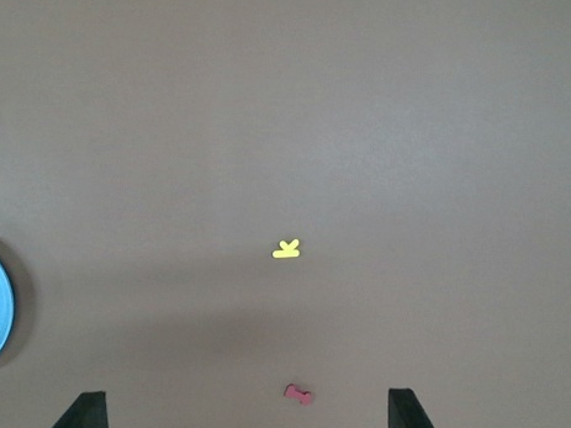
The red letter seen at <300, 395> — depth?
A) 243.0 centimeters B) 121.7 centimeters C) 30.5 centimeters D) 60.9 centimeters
D
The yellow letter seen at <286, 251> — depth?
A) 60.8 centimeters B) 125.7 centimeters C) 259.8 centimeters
A
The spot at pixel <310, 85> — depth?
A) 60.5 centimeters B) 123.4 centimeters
A
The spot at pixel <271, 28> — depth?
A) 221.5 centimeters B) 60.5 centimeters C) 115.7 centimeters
B
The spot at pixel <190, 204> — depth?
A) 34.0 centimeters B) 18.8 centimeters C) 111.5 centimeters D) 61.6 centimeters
D
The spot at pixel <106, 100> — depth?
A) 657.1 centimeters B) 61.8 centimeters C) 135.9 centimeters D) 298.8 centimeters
B
